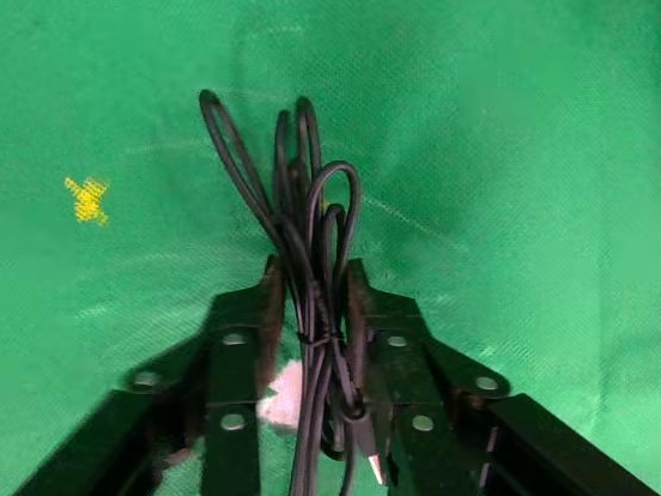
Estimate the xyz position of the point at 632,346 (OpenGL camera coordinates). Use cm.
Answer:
(10.4, -3.5, -19.0)

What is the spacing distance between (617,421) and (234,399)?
0.162 meters

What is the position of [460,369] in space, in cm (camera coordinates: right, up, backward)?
(2.5, -2.4, -10.4)

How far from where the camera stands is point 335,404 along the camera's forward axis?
0.484 ft

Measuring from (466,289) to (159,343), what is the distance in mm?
102

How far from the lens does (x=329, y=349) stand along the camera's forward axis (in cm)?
14.5

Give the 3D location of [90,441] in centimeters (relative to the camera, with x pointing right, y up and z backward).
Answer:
(-3.8, -3.1, -7.9)

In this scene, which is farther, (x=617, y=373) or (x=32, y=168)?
(x=617, y=373)

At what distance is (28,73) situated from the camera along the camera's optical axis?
0.147m

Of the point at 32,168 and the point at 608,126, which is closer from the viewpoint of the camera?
the point at 32,168

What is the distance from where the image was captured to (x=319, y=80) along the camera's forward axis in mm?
160

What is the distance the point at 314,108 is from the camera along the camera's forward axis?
0.527ft

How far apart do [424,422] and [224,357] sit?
0.039m

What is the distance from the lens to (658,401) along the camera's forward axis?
0.195m

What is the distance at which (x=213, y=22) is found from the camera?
0.154 metres

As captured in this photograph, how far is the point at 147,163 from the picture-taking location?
156 mm

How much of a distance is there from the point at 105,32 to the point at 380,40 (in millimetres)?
81

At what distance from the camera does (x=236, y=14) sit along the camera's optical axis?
0.154 m

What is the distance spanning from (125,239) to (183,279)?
2.2 centimetres

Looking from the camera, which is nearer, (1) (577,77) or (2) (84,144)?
(2) (84,144)

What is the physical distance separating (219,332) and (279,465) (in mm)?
69
